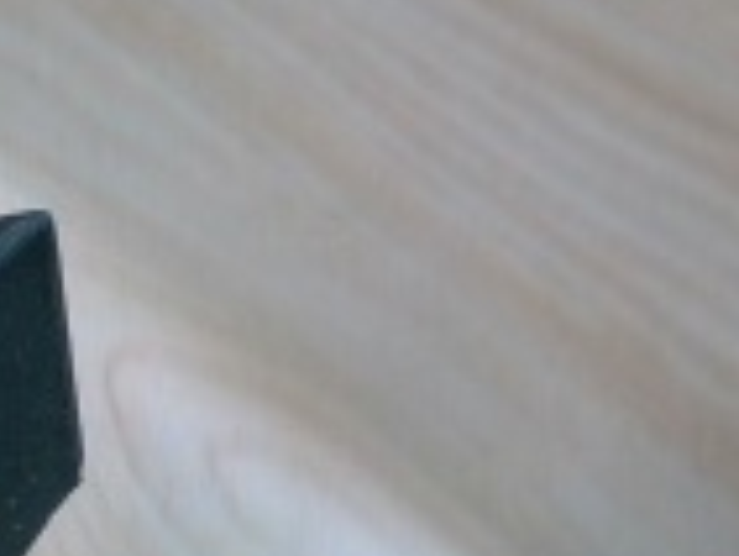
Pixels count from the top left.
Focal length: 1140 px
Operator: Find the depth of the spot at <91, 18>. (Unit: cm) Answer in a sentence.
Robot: The camera is 22.2 cm from the spot at <91, 18>.
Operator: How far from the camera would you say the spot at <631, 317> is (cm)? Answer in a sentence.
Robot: The depth is 18.0 cm.
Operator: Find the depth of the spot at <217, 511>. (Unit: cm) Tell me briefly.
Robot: Looks like 15.4 cm.
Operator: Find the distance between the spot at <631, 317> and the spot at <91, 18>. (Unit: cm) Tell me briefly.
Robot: roughly 11.8 cm
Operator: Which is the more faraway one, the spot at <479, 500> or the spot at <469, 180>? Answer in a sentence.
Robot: The spot at <469, 180> is more distant.
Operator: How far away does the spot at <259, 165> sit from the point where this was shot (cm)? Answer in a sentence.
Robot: That's 19.8 cm.
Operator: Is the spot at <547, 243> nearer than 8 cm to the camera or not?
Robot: nope
